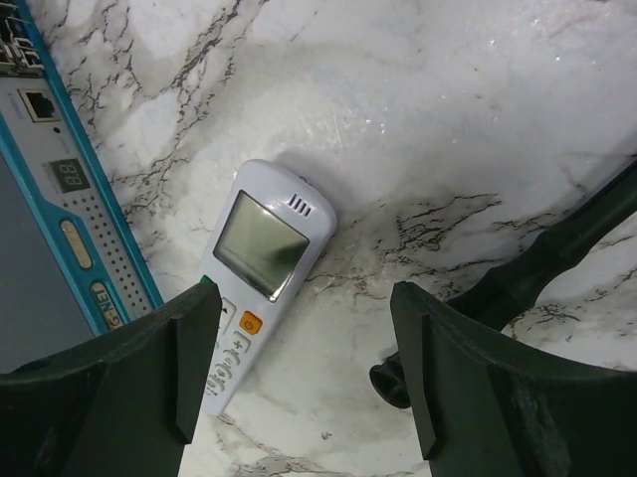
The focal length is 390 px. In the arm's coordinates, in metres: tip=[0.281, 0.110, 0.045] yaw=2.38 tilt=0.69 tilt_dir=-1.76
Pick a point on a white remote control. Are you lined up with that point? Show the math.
White remote control: at (275, 228)
Going straight down, the gripper lands at: (335, 264)
Error right in the image ≈ -0.018 m
Error up in the image ≈ 0.020 m
Image right, in the arm's axes = (cos(yaw), sin(yaw)) = (cos(2.38), sin(2.38)) = (-0.724, 0.690)
Image up, in the arm's axes = (-sin(yaw), cos(yaw)) = (-0.690, -0.724)
Move = error right × image right + error up × image up = -0.018 × (-0.724, 0.690) + 0.020 × (-0.690, -0.724) = (-0.001, -0.027) m
New position = tip + move = (0.281, 0.110) + (-0.001, -0.027) = (0.280, 0.083) m
Length of the move = √((-0.001)² + (-0.027)²) = 0.027 m
Lined up (within 0.02 m)? 0.027 ≥ 0.02, so no
